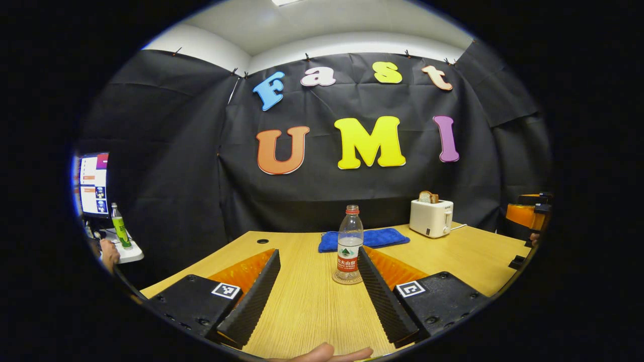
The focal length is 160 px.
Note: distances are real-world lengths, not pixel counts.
What distance separates point (264, 120) from point (414, 213)?
~98.7 cm
I want to know how far point (287, 233) is from point (266, 224).
~14.2 cm
How far does point (382, 263) lie from the point of view of this shot?
~10.9 cm
Depth estimate for point (221, 183), please.
~78.2 cm
